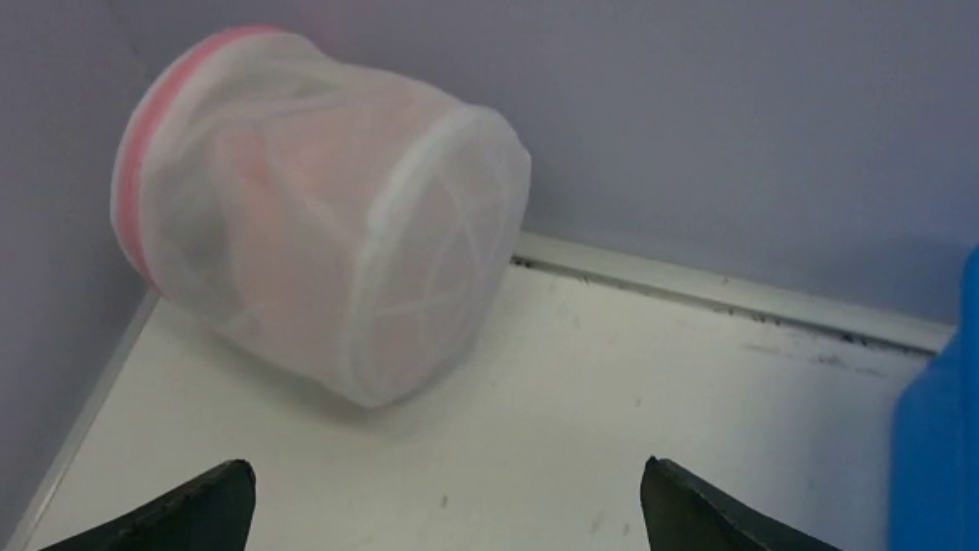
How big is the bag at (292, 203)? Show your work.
Real size ~ 18.9 cm
Opposite edges: (123, 136), (496, 285)
Apparent size = sqrt((496 - 123)**2 + (285 - 136)**2) = 402 px
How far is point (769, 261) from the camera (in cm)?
41.2
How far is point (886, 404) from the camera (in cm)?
39.5
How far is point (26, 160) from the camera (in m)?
0.349
